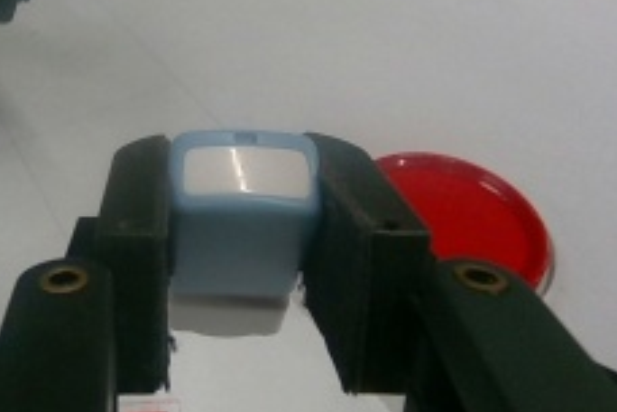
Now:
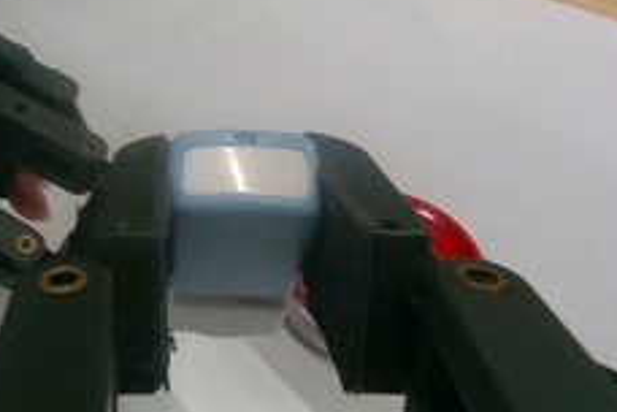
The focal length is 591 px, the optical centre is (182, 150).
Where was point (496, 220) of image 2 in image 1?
[562, 199]
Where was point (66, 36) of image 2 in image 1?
out of view
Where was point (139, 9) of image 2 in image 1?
out of view
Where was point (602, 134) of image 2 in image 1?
out of view
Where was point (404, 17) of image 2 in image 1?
out of view
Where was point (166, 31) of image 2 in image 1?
out of view
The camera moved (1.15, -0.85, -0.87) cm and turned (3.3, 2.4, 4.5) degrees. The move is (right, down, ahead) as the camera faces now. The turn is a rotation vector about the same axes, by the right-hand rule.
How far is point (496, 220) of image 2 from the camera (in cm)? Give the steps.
Same point in image 1: (562, 199)
Lens distortion: small
Without the rotation = (562, 199) rotated by (-3.3, -2.4, -4.5) degrees = (534, 203)
Parallax in x = 534 - 496 = 38 px
Pixels from centre = 534 - 182 = 352 px
Depth = (focal length * move right - pixels from centre * move ahead) / parallax = (591 * 1.15 - 352 * (-0.87)) / 38 = (679.65 - (-306.24)) / 38 = 985.89 / 38 = 25.9 cm
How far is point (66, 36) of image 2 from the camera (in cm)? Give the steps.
Same point in image 1: out of view, so can't triangulate
Depth ≈ 42.5 cm
